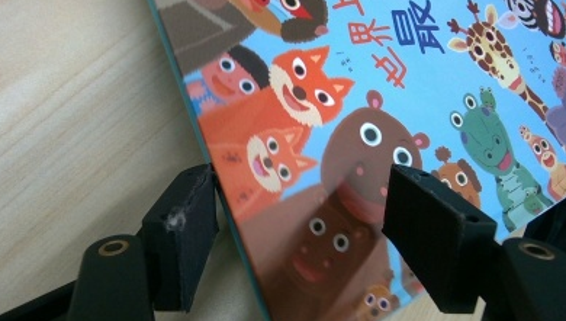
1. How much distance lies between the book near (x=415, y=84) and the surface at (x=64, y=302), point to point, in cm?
~16.0 cm
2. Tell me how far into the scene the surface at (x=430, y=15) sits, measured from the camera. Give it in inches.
~6.9 in
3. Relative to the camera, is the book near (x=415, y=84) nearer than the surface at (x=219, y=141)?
no
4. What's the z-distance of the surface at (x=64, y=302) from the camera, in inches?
~2.3 in
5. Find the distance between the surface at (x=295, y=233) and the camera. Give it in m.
~0.097 m
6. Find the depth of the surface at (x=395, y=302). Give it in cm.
~11.1 cm
